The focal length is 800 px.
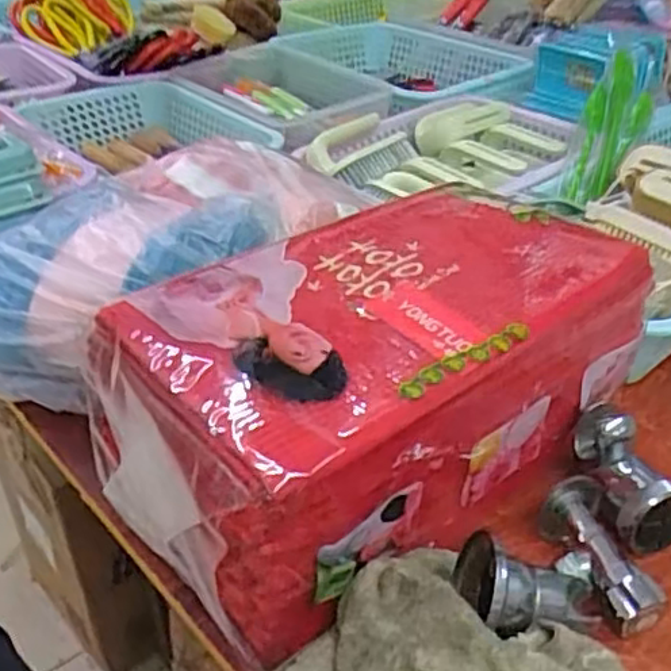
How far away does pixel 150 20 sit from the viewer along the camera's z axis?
4.692 feet

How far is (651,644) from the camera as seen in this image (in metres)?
0.443

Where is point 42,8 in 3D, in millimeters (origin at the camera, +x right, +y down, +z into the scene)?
(-457, -510, 1265)

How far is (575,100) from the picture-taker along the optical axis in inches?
39.45

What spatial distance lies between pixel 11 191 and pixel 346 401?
474mm

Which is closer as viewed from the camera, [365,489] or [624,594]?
[365,489]

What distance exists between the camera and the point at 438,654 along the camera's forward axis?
37.2 cm

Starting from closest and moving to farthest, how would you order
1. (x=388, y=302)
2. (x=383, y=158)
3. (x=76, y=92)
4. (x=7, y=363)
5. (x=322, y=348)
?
(x=322, y=348)
(x=388, y=302)
(x=7, y=363)
(x=383, y=158)
(x=76, y=92)

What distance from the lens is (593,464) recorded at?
511 millimetres

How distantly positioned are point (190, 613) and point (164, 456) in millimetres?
113

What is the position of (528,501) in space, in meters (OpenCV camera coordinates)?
(0.132, 0.114, 0.541)

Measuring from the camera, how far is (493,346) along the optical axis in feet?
1.431

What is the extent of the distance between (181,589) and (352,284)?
20.7 cm

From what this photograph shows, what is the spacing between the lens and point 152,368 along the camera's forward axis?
1.342 feet

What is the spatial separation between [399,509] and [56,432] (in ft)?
0.916

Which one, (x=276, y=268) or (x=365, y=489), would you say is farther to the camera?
(x=276, y=268)

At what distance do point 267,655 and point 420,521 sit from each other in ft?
0.361

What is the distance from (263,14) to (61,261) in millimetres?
869

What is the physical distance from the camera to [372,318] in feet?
1.524

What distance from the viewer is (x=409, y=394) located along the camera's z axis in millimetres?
402

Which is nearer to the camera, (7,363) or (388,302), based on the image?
(388,302)

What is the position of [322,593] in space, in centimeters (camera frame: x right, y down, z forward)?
(-0.7, 13.3, 41.2)

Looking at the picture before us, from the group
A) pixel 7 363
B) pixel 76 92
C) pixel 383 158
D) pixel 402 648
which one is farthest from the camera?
pixel 76 92
